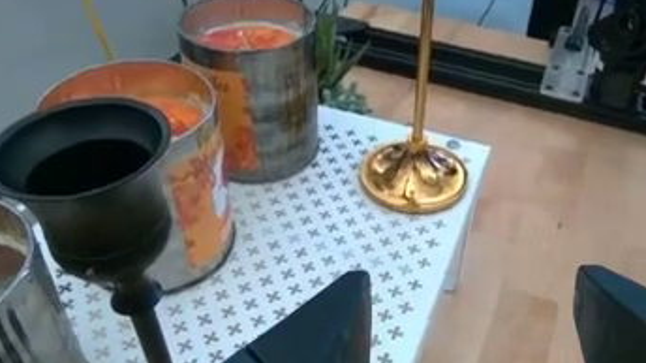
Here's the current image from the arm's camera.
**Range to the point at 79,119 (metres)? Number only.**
0.127

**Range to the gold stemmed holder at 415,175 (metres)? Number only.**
0.352

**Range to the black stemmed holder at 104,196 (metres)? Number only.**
0.113

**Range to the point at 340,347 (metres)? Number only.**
0.081

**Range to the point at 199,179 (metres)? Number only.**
0.278

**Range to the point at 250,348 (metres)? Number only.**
0.077

